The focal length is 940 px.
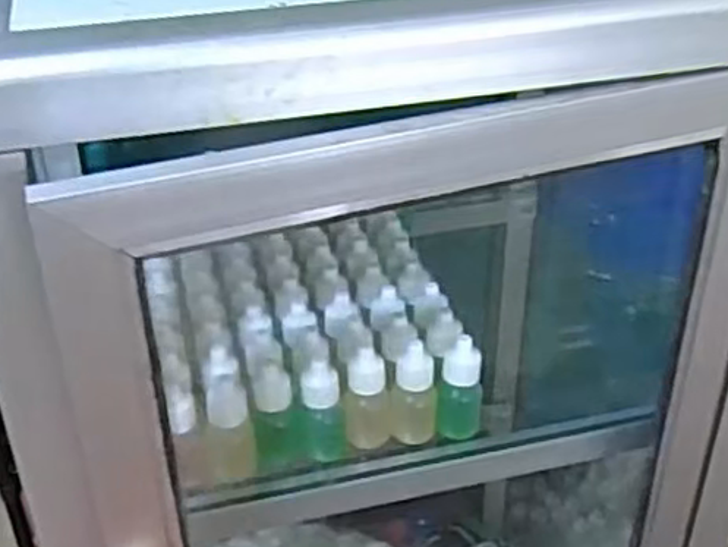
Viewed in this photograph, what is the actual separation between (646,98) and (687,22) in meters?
0.031

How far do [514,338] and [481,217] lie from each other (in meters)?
0.122

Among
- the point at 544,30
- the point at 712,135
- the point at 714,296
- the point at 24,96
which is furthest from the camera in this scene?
the point at 714,296

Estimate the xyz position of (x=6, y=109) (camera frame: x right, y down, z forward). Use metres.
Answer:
(-0.113, -0.052, 0.296)

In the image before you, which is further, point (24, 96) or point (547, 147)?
point (547, 147)

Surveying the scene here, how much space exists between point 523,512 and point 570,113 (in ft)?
2.757

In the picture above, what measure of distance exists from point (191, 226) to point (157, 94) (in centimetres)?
4.5

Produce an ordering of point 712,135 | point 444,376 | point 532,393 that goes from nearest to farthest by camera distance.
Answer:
point 712,135, point 444,376, point 532,393

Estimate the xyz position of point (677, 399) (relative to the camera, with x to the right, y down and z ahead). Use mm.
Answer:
(150, 60, 453)

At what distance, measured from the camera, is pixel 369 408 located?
1.546ft

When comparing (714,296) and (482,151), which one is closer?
(482,151)

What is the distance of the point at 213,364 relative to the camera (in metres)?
0.452

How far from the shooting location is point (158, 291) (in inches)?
19.52

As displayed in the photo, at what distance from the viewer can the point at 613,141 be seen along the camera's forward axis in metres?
0.357

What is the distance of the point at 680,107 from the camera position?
0.359m

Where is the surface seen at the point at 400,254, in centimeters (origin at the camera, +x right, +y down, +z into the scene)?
(2.1, -1.1, 52.6)

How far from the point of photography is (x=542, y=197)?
697mm

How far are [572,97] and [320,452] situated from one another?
0.222 m

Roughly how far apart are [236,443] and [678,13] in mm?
276

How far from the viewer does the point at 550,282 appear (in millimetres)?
739

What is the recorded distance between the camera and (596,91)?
1.135ft

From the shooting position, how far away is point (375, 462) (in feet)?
1.598

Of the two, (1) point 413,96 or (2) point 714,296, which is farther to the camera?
(2) point 714,296
